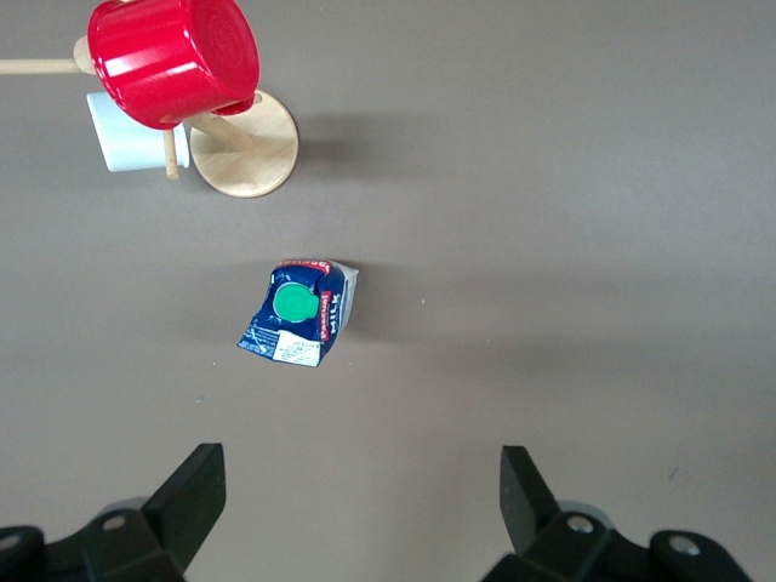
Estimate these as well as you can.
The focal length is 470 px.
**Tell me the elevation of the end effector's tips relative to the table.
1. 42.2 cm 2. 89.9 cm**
1

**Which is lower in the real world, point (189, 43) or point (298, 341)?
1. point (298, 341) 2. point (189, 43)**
1

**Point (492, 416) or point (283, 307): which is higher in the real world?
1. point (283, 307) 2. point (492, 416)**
1

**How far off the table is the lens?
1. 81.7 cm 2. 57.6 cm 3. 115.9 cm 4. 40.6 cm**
2

